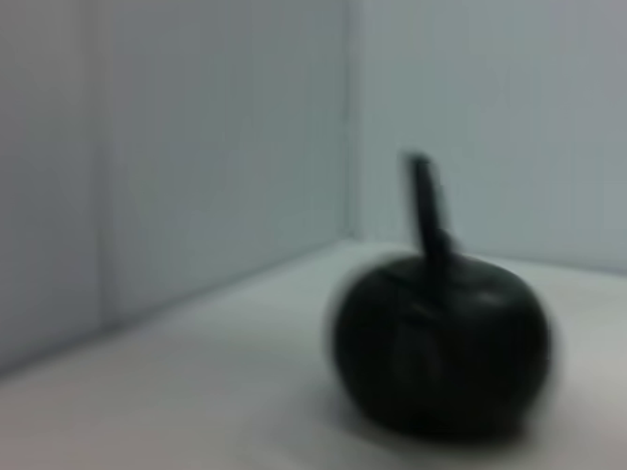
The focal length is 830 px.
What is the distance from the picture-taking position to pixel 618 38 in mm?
795

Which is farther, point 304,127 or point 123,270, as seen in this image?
point 304,127

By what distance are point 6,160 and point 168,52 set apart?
0.581ft

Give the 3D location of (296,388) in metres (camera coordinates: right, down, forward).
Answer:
(-0.011, 0.100, 0.543)

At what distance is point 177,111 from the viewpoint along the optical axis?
671 mm

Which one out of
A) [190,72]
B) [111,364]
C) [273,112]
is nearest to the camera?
[111,364]

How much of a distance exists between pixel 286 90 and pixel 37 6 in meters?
0.315

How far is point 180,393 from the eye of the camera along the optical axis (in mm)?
531

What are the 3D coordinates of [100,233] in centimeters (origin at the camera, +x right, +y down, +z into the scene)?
(-15.8, -0.1, 61.1)

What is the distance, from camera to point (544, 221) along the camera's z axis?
0.866 meters

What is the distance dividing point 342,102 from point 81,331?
1.400 ft

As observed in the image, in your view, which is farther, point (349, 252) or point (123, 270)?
point (349, 252)

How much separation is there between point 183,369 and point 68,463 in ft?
0.458

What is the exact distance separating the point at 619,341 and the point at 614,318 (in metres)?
0.058

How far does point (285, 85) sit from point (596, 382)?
0.404 metres

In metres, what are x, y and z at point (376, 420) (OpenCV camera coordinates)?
(0.036, 0.107, 0.485)

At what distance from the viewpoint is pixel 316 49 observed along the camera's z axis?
2.796 feet

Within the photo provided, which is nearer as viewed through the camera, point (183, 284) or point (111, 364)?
point (111, 364)

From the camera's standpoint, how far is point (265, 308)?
70.9cm

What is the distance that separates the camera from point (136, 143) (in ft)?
2.077

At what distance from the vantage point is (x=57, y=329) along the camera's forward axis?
23.11 inches

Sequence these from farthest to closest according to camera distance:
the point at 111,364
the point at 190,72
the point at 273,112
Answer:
the point at 273,112 → the point at 190,72 → the point at 111,364

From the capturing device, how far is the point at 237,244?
0.766 meters
